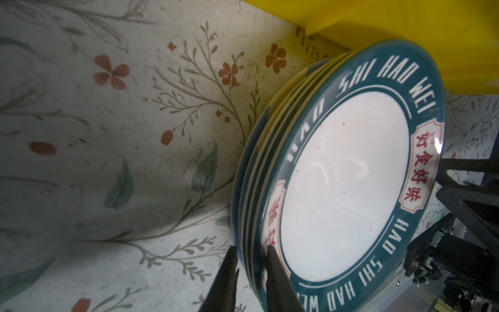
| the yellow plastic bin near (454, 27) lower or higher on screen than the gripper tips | Higher |
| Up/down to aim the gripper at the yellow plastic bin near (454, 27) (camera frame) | Up |
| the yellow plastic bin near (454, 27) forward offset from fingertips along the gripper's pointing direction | 4.8 centimetres |
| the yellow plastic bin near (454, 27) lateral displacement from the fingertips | Right by 10.9 centimetres |
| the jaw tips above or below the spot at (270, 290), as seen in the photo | Above |
